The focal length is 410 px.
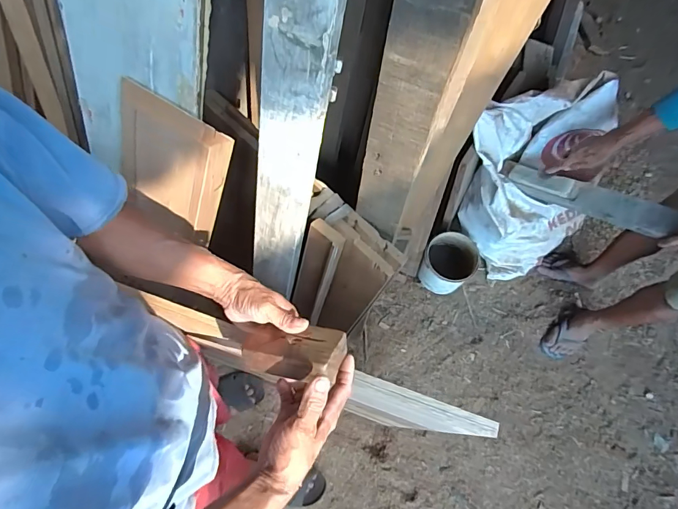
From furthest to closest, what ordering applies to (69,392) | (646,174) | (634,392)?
(646,174), (634,392), (69,392)

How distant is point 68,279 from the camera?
0.981 feet

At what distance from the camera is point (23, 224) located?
27.1cm

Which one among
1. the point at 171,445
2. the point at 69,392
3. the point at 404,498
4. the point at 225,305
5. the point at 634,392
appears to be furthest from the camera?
the point at 634,392

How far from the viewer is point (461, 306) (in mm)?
1452

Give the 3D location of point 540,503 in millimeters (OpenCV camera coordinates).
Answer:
(629, 775, 1266)

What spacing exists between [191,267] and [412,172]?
0.388 m

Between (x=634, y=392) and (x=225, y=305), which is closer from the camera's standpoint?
(x=225, y=305)

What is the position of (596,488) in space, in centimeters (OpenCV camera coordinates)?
(82.3, 74.7, 129.6)

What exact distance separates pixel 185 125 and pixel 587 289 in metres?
1.461

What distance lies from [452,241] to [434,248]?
72 mm

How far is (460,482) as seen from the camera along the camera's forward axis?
1.274 metres

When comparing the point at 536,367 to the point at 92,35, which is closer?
the point at 92,35

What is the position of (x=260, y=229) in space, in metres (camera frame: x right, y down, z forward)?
(-0.168, -0.055, 0.872)

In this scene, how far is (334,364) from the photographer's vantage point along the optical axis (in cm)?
49.6

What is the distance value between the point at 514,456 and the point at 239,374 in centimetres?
92.7

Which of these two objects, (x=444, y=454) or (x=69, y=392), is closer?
(x=69, y=392)

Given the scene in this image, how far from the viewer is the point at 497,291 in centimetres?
150.4

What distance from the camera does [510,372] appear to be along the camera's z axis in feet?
4.596

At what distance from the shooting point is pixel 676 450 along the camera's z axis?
1.355m

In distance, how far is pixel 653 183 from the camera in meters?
1.813

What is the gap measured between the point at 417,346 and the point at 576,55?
1635 millimetres

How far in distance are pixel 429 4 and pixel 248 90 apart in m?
0.562
